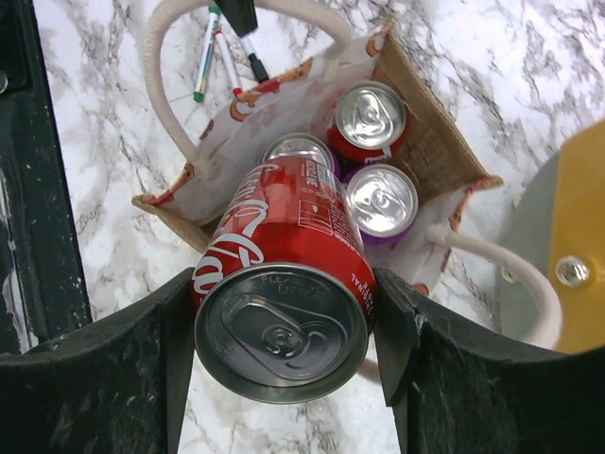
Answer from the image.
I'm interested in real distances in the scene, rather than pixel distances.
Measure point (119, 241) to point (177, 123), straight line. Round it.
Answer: Approx. 0.22m.
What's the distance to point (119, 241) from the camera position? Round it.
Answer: Approx. 0.39m.
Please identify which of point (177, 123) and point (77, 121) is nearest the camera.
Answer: Point (177, 123).
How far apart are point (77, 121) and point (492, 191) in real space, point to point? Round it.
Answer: Approx. 0.45m.
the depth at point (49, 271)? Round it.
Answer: Approx. 0.38m.
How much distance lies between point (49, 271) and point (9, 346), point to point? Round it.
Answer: Approx. 0.08m.
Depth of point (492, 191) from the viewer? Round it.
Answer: Approx. 0.39m.
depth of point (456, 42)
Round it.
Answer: Approx. 0.41m.
